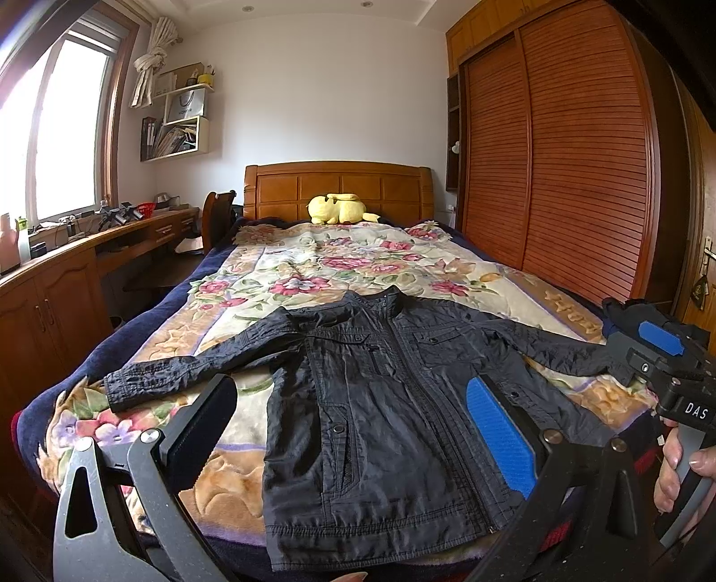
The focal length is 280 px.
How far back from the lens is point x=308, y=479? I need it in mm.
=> The camera is 265 millimetres from point x=308, y=479.
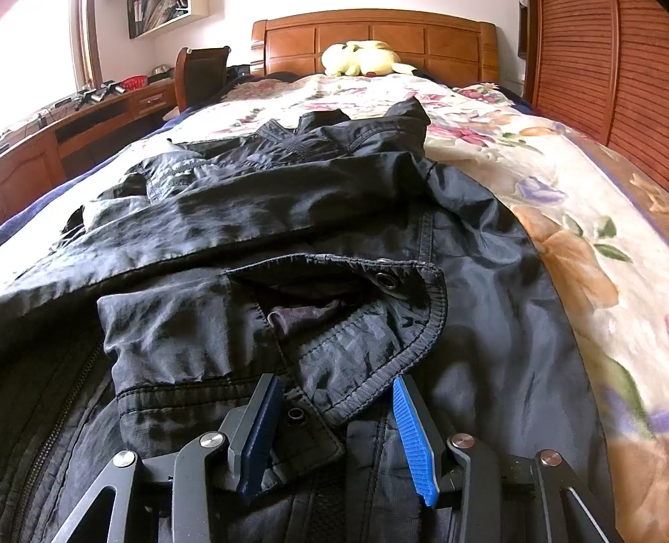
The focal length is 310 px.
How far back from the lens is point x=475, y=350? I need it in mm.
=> The camera is 132 millimetres from point x=475, y=350.
